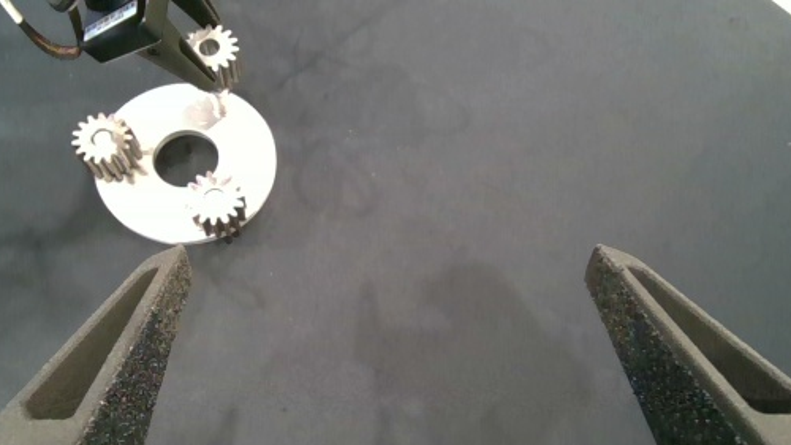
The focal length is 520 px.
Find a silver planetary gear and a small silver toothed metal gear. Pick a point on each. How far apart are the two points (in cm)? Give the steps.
Silver planetary gear: at (106, 144), depth ≈ 37.6 cm
Small silver toothed metal gear: at (215, 200), depth ≈ 37.1 cm
Gap in the image plane ≈ 9.2 cm
Depth gap = 37.6 − 37.1 = 0.5 cm
Straight-line distance = √(gap in the image plane² + depth gap²) = √(9.2² + 0.5²) = 9.2 cm
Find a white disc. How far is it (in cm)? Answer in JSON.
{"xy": [173, 111], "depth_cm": 40.5}
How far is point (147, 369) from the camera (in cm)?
9.8
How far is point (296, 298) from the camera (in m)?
0.38
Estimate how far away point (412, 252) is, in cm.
39.9
